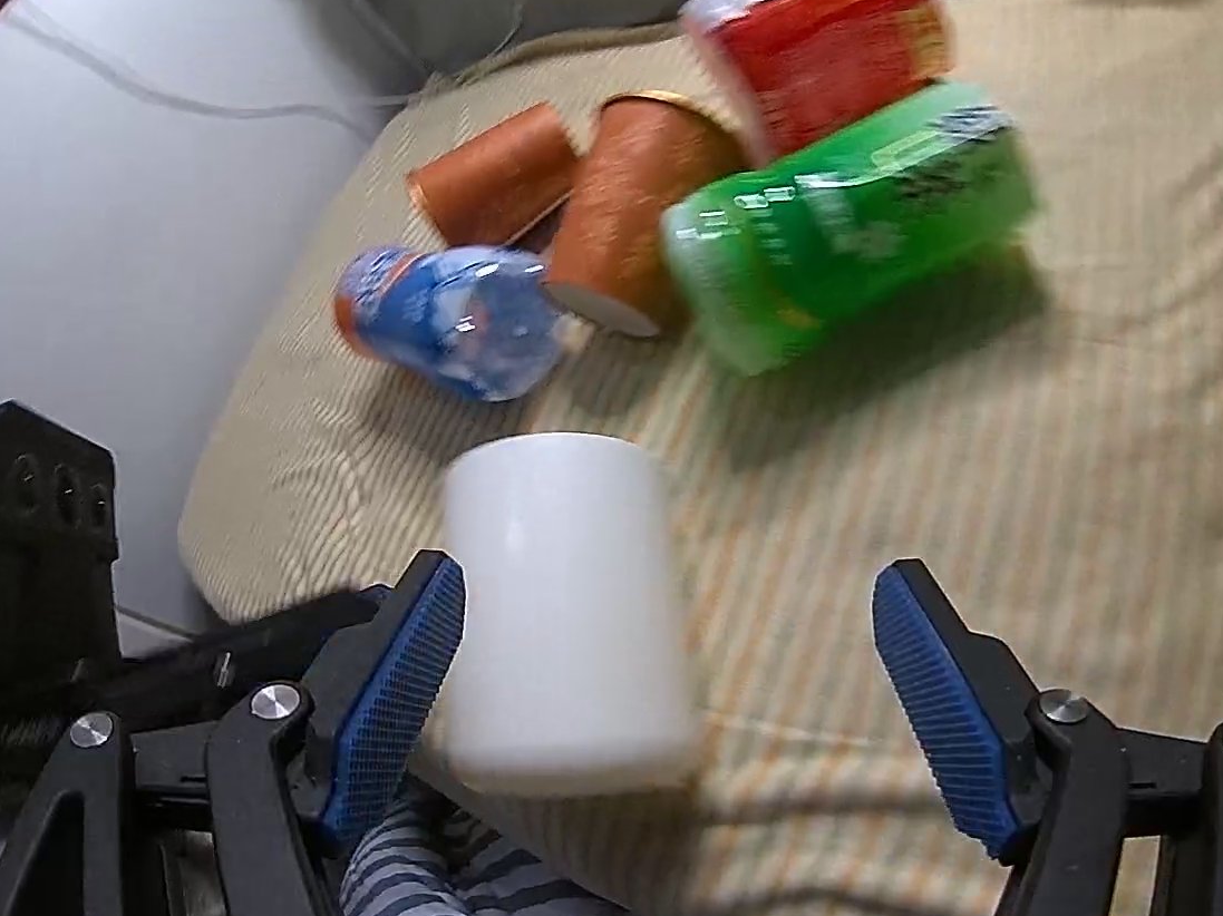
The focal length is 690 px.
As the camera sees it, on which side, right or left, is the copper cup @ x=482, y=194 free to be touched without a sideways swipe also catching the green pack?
left

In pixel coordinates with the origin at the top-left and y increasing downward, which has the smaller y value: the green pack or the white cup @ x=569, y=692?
the green pack

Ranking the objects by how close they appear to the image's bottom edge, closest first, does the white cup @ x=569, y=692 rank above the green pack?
yes

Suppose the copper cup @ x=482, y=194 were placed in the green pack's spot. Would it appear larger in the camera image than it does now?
yes

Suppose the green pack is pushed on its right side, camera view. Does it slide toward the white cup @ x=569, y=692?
yes

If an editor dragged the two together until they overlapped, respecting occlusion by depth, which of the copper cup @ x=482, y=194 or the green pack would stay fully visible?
the green pack

